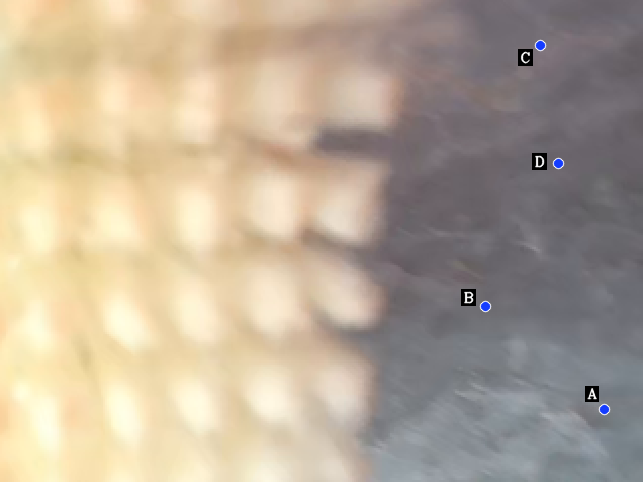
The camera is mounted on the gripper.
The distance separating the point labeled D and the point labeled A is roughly 9.2 centimeters.
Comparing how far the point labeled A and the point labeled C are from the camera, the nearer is the point labeled A.
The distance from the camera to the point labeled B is 30.7 centimeters.
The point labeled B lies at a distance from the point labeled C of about 10.6 centimeters.
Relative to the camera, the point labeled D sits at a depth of 32.0 centimeters.
